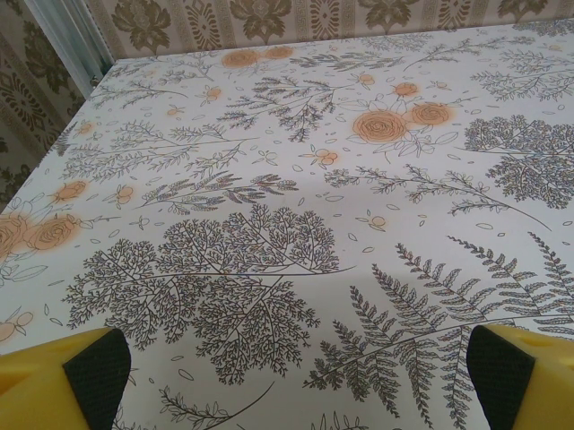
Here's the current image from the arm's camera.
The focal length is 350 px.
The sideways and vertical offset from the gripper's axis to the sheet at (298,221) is 0.1in right and 1.0in down.
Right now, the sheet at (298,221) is 4.9in from the gripper tips.
